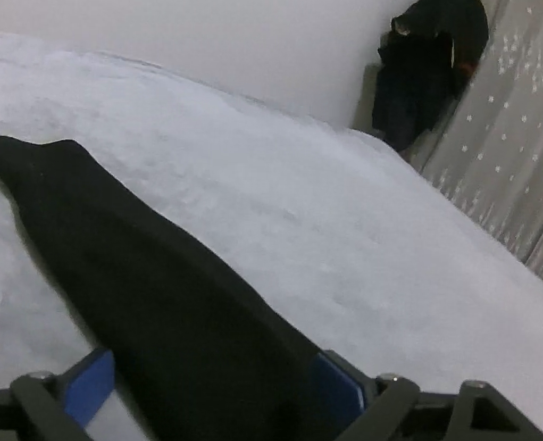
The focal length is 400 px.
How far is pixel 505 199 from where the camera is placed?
1.994 m

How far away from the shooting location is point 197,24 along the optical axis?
1467mm

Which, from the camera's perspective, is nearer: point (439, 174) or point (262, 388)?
point (262, 388)

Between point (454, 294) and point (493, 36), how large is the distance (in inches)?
88.96

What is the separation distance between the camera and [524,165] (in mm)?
1917

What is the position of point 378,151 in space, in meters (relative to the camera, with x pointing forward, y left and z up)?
(1.369, -0.382, 0.246)

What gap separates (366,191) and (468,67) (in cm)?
177.2

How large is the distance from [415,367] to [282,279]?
0.128 metres

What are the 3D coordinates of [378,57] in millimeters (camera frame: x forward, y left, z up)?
(2259, -684, 1012)

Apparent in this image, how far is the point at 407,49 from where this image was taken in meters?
2.046

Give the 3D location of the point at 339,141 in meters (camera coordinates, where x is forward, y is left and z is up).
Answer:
(1.140, -0.200, 0.232)

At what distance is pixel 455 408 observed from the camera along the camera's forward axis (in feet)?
0.263

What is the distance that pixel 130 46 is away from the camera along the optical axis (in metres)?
1.347

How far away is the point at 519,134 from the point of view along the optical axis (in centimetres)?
192.8

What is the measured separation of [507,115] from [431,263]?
1959 millimetres

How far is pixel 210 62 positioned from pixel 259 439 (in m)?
1.676

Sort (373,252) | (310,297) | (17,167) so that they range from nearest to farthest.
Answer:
1. (17,167)
2. (310,297)
3. (373,252)

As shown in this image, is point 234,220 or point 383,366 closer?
point 383,366

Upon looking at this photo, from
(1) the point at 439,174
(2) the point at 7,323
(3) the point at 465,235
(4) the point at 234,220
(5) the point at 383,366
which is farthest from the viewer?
(1) the point at 439,174

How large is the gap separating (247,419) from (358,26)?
2235mm

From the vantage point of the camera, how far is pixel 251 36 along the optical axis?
166.1cm

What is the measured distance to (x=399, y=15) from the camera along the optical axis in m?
2.125
